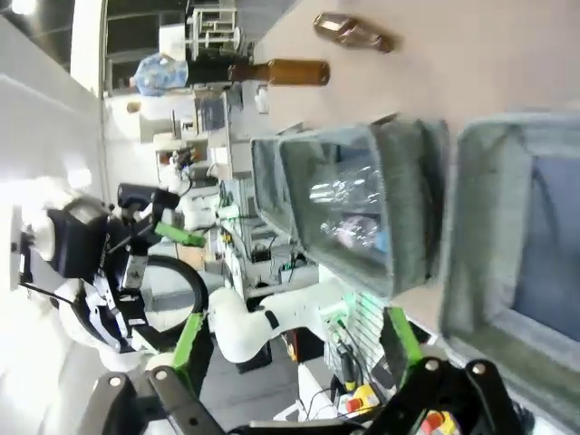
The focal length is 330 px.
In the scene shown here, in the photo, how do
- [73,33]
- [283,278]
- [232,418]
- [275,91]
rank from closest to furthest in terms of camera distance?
[275,91], [283,278], [232,418], [73,33]

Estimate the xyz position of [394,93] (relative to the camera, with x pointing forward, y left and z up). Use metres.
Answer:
(0.429, -0.150, 0.187)

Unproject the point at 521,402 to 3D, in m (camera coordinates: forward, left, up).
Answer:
(0.195, -0.195, -0.151)

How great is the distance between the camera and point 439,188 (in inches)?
14.74

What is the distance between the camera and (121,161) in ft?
16.700

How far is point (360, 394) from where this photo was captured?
2.743 feet

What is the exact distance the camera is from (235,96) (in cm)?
493.2

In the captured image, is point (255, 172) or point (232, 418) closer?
point (255, 172)

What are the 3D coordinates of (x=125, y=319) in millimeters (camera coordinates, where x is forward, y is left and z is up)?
(248, 142, -82)

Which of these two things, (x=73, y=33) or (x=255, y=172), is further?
(x=73, y=33)

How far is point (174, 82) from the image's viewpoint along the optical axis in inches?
155.82

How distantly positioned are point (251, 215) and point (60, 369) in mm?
2287

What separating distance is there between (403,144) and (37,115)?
368.0 cm

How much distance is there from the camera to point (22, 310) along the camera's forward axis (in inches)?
74.36

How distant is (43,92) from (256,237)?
2.910m

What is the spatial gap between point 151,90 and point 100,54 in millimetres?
1835

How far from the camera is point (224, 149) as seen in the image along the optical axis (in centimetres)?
215.5

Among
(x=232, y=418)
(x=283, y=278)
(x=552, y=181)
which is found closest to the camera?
(x=552, y=181)

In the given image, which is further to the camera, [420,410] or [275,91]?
[275,91]

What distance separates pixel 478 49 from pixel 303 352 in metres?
2.313

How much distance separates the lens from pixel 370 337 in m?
0.840

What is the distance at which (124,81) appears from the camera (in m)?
4.882

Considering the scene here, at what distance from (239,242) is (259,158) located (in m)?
1.556
